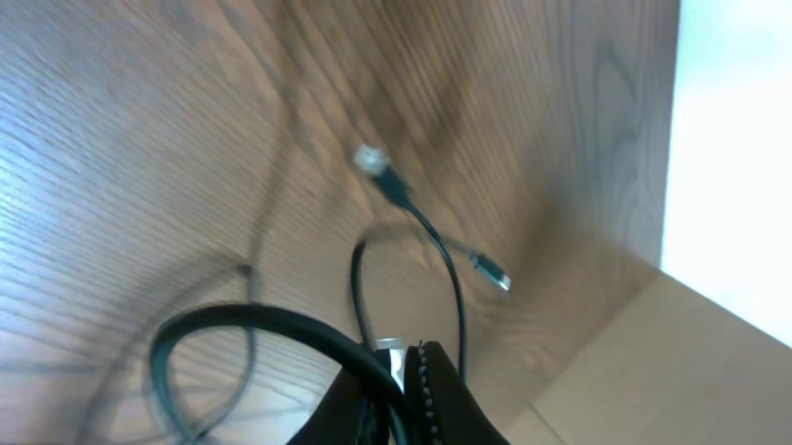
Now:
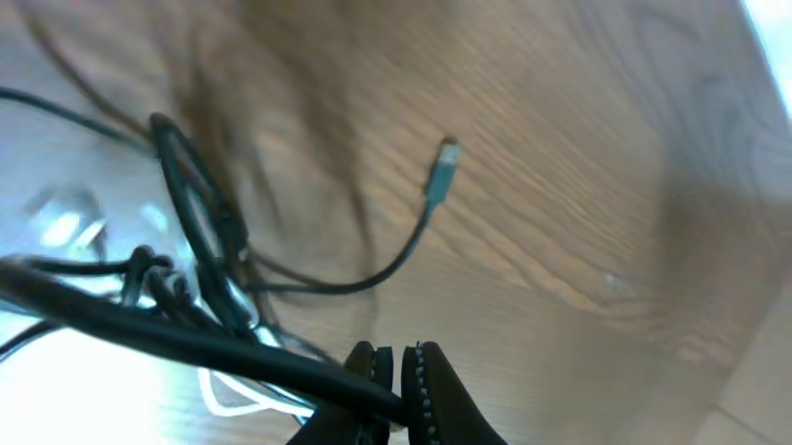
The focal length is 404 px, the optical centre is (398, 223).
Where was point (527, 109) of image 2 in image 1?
[484, 99]
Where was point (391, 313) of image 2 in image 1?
[290, 253]
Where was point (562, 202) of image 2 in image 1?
[481, 198]
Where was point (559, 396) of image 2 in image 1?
hidden
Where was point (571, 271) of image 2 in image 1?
[465, 263]
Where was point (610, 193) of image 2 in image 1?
[522, 204]
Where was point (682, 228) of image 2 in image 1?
[563, 253]
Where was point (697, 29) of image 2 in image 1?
[637, 87]
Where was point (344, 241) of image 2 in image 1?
[266, 165]
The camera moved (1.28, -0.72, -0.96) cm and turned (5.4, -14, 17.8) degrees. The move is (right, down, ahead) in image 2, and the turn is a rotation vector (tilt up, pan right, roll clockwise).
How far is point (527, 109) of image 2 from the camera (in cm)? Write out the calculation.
Same point in image 1: (484, 99)
Lens distortion: small
With the camera's turn undone = (484, 99) rotated by (-5.4, 14, -17.8) degrees = (549, 95)
Shift in x = 549 − 527 = 22 px
Pixels from centre = 549 − 398 = 151 px
Depth = (focal length × move right − pixels from centre × move ahead) ÷ shift = (404 × 1.28 − 151 × (-0.96)) ÷ 22 = (517.12 − (-144.96)) ÷ 22 = 662.08 ÷ 22 = 30.1 cm
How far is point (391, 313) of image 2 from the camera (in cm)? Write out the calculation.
Same point in image 1: (290, 253)
Lens distortion: small
With the camera's turn undone = (290, 253) rotated by (-5.4, 14, -17.8) degrees = (409, 306)
Shift in x = 409 − 391 = 18 px
Pixels from centre = 409 − 398 = 11 px
Depth = (focal length × move right − pixels from centre × move ahead) ÷ shift = (404 × 1.28 − 11 × (-0.96)) ÷ 18 = (517.12 − (-10.56)) ÷ 18 = 527.68 ÷ 18 = 29.3 cm
